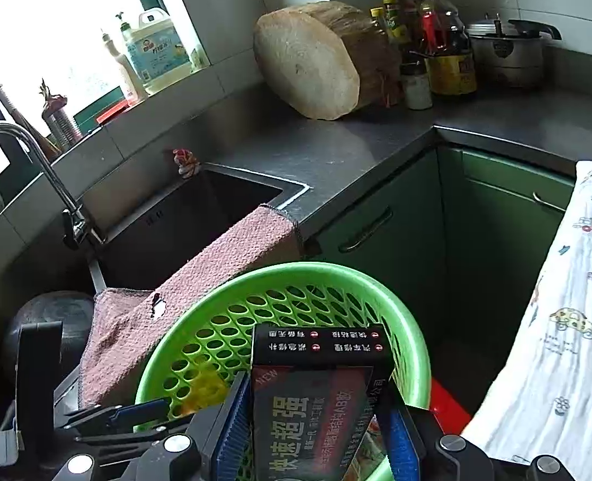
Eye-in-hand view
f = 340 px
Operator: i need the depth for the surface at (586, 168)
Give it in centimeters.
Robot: Approximately 35.6 cm.
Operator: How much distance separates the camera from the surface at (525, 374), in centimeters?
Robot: Approximately 19.1 cm.
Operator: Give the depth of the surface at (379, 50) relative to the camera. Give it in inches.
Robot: Approximately 22.5 in.
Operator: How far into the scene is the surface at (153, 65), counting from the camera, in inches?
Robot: Approximately 28.7 in.
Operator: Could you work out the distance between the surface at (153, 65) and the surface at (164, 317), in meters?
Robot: Approximately 0.677 m.
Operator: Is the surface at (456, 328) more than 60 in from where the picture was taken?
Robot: No.
